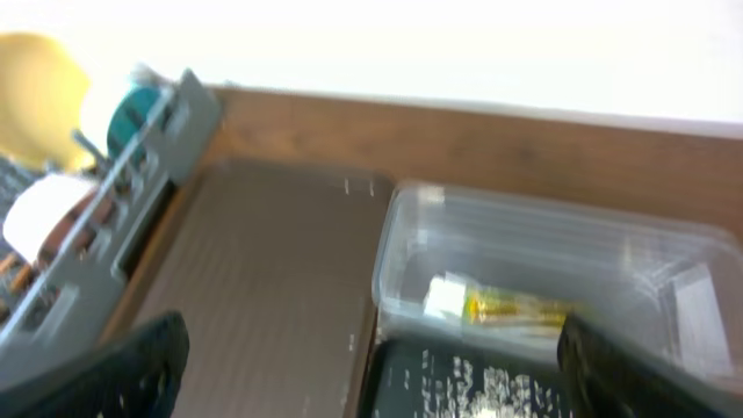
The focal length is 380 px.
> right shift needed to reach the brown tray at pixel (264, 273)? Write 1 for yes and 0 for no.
0
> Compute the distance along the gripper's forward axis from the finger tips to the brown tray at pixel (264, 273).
31.9cm
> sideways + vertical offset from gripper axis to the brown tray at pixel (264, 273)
left by 13.1cm; down by 19.8cm
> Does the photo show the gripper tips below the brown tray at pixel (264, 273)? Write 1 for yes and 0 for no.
1
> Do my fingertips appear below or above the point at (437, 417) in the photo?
above
